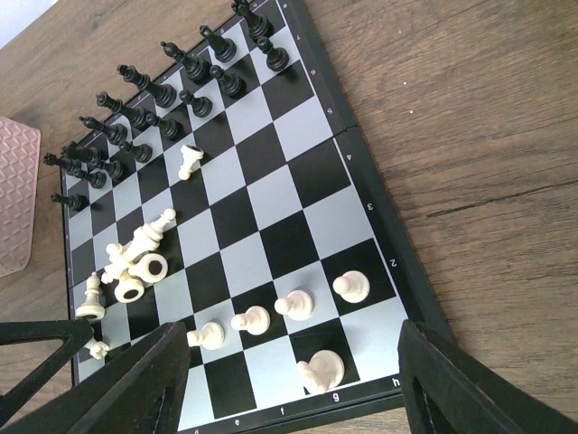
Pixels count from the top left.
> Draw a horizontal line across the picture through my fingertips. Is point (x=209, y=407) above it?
No.
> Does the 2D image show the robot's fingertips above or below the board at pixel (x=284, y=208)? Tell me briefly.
In the 2D image, the robot's fingertips are below the board at pixel (x=284, y=208).
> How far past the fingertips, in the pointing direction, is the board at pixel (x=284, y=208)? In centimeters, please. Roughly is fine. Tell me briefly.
Approximately 12 centimetres.
